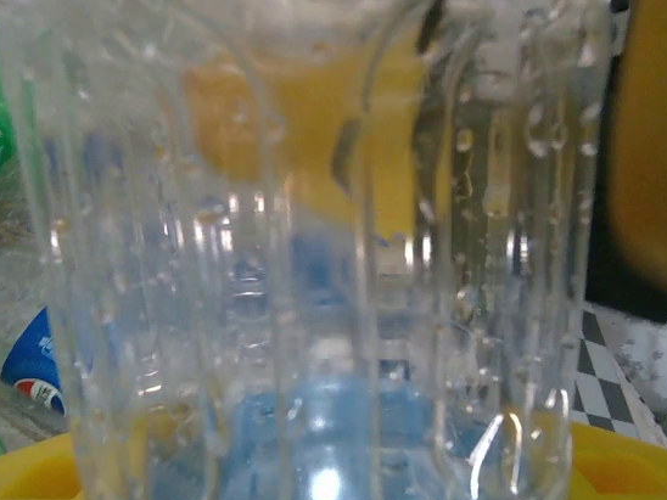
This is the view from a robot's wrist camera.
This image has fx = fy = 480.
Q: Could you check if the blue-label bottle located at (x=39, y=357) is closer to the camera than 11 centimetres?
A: No
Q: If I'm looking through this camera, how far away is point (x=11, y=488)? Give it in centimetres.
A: About 6.1 centimetres
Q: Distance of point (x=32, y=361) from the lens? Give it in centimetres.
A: About 19.9 centimetres
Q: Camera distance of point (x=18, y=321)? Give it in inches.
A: About 7.9 inches
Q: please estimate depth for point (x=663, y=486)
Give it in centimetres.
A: About 6.2 centimetres
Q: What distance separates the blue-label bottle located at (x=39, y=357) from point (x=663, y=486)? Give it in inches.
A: About 8.6 inches
